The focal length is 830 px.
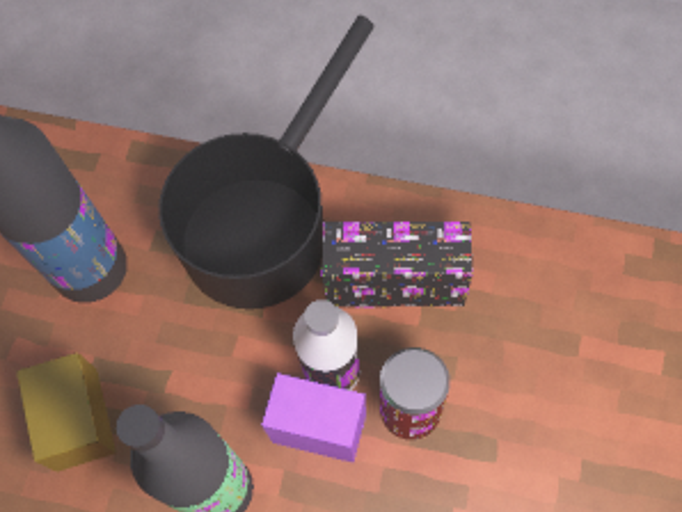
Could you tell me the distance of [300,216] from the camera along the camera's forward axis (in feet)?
3.206

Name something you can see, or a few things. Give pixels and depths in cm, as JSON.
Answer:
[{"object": "pot", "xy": [255, 204], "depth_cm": 98.6}, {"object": "bottle", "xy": [186, 465], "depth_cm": 64.7}]

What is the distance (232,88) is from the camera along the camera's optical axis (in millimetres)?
1917

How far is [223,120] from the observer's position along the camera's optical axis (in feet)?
6.180

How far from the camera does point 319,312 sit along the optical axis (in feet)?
2.437

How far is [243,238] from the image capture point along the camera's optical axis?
96.8 centimetres

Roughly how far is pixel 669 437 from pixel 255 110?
1.272 metres

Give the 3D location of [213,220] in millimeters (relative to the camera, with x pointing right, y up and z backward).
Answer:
(-146, 40, -980)

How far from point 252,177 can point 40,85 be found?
1141mm

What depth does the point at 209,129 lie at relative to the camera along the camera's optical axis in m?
1.875

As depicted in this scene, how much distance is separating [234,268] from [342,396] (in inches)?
8.98

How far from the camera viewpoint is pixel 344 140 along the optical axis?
1849 millimetres

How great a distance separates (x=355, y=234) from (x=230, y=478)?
0.928 feet

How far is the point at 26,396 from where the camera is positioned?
2.759 feet

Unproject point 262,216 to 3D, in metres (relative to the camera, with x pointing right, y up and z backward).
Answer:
(-0.091, 0.045, -0.979)
